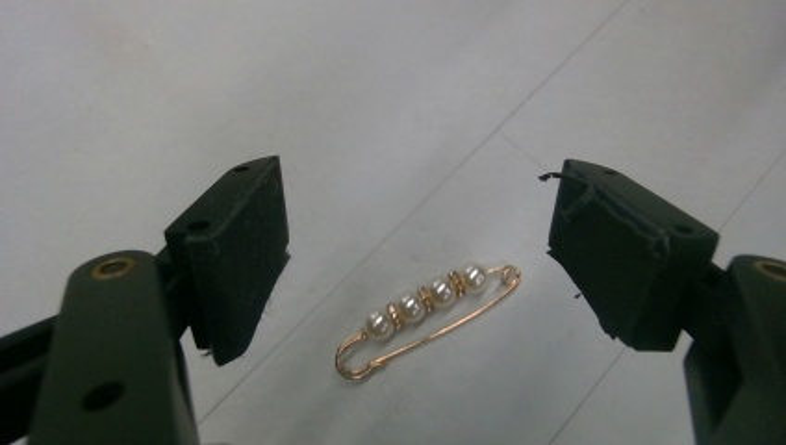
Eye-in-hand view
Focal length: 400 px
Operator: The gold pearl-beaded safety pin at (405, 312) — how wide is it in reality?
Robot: 1.8 cm.
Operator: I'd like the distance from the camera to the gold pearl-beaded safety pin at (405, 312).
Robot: 14.8 cm.
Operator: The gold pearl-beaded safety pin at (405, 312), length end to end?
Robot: 7.6 cm.
